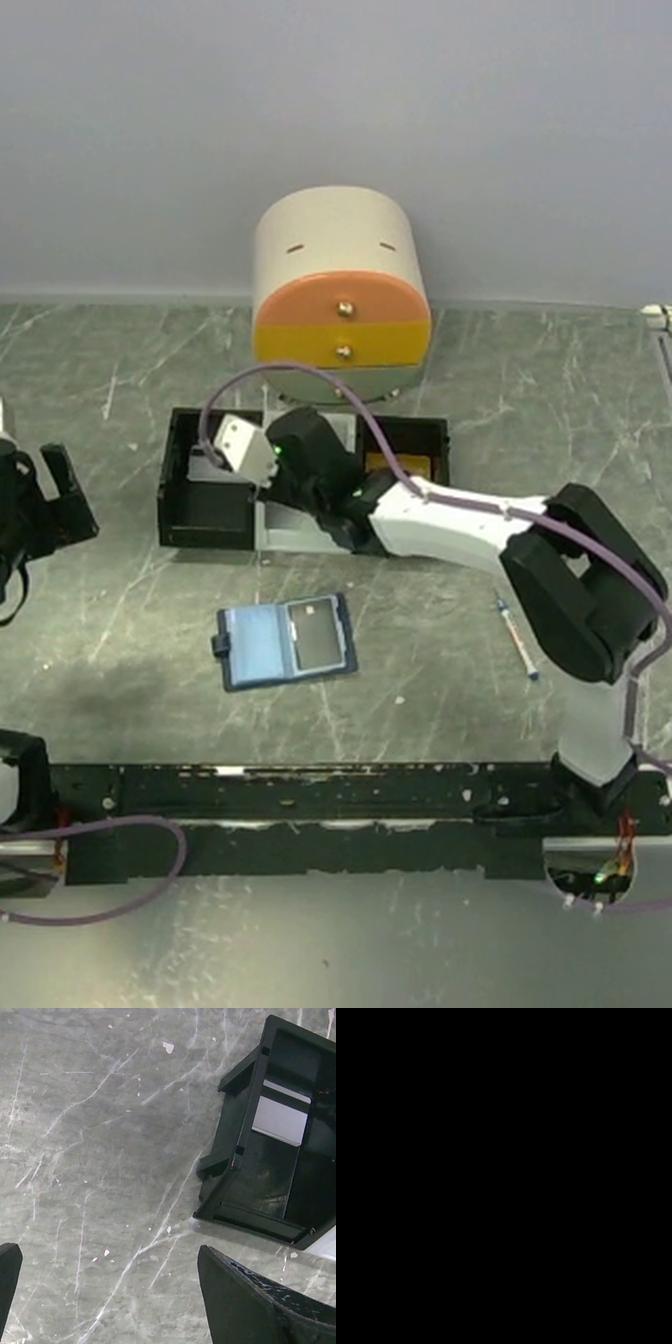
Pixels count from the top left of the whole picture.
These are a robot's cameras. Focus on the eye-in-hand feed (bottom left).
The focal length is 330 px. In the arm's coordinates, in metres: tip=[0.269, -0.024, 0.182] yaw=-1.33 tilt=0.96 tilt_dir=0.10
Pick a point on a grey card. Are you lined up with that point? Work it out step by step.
Grey card: at (282, 1121)
Spot straight below the gripper: (89, 1245)
Gap right in the image ≈ 0.205 m
Gap up in the image ≈ 0.133 m
Image right, in the arm's axes = (cos(yaw), sin(yaw)) = (cos(-1.33), sin(-1.33)) = (0.238, -0.971)
Image up, in the arm's axes = (-sin(yaw), cos(yaw)) = (0.971, 0.238)
Move = gap right × image right + gap up × image up = 0.205 × (0.238, -0.971) + 0.133 × (0.971, 0.238) = (0.178, -0.167) m
Goal = tip + move = (0.269, -0.024) + (0.178, -0.167) = (0.447, -0.191) m
Distance to move = √(0.178² + (-0.167)²) = 0.244 m
Lined up (within 0.02 m)? 0.244 ≥ 0.02, so no
